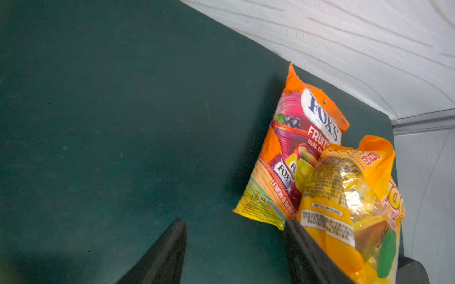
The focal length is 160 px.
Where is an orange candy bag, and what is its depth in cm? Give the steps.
Location: (308, 124)
Opposite edges: (270, 223), (321, 90)
Size in the image = √((321 − 270)² + (223 − 90)²) = 142 px
Actual size ≈ 15.5 cm
Distance = focal length × actual size / size in the image = 160 × 15.5 / 142 = 17.5 cm
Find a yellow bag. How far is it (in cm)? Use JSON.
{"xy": [359, 169], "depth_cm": 14.7}
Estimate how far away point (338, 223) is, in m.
0.122
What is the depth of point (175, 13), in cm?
15.5
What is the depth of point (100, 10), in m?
0.127
